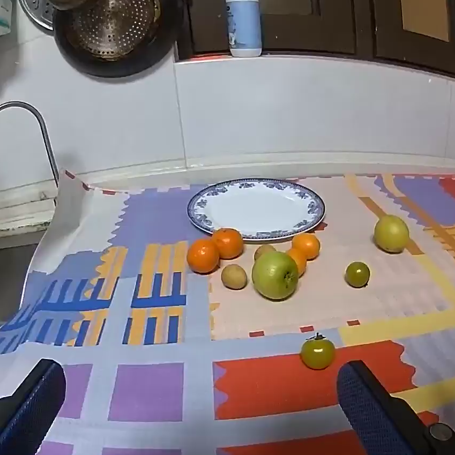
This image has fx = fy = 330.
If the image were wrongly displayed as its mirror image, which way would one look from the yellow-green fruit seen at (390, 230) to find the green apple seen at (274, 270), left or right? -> right
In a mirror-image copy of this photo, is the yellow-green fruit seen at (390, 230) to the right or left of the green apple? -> left
